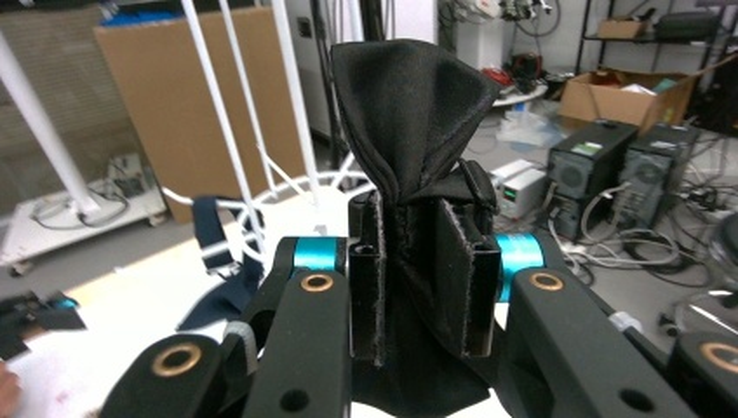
Euclidean the surface at 131,155–the surface at 592,21 = 3.16 m
depth to the surface at 124,178 = 1.98 m
the surface at 655,241 z distance from camera = 1.39 m
depth order the surface at 536,61 vs the surface at 131,155 - farther = The surface at 536,61
the surface at 453,227 distance to camera = 0.08 m
